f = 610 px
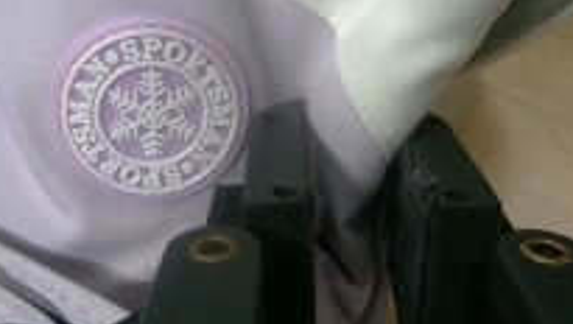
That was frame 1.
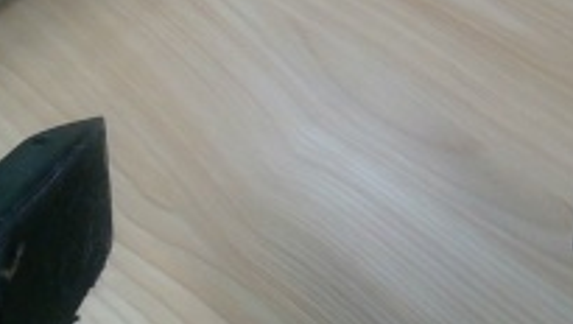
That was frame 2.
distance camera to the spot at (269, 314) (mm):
204
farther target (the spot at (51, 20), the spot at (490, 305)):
spot at (51, 20)
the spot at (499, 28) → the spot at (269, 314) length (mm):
149
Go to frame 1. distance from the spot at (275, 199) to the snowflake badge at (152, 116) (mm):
28
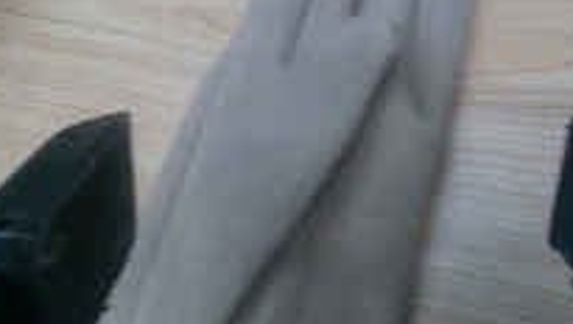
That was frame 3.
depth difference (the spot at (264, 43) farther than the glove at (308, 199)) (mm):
31
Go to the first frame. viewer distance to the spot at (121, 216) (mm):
97
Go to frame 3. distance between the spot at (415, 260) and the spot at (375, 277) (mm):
11
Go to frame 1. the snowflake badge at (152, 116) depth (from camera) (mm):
92
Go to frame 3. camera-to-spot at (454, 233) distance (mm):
156
